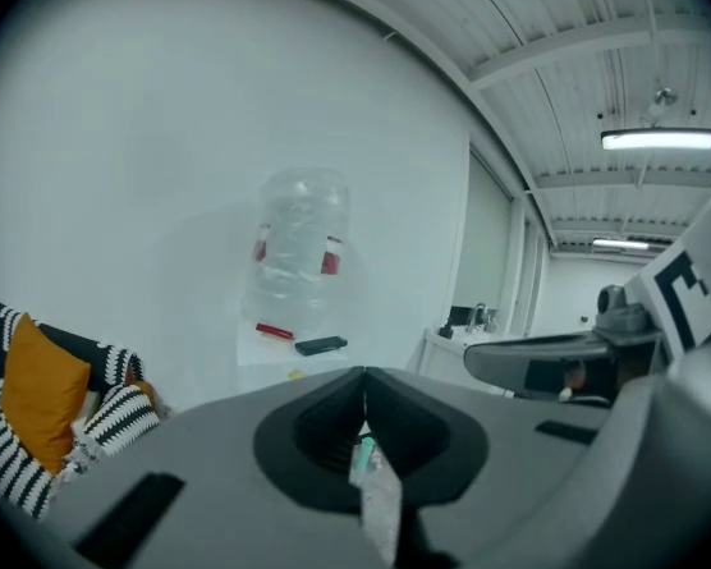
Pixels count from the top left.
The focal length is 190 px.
Input: Which is the more distant of the point at <496, 242> and the point at <515, 308>? Reply in plain English.
Output: My answer is the point at <515, 308>.
Input: Find the distance between the point at <524, 187> and the camera. Reply in plain English.
Output: The point at <524, 187> sits about 1.97 m away.
Input: When you look at this picture and think about how far things are from the camera, which would you say is nearer, the point at <539, 249> or the point at <441, 276>? Reply in plain English.
Output: The point at <441, 276> is the nearer one.
Input: From where the camera stands, is the point at <430, 232> or the point at <504, 320> closer? Reply in plain English.
Output: It looks like the point at <430, 232> is nearer.
Input: For the log: distance between the point at <430, 232> and the point at <539, 249>? Reply in plain English.
Output: Roughly 3.69 m.
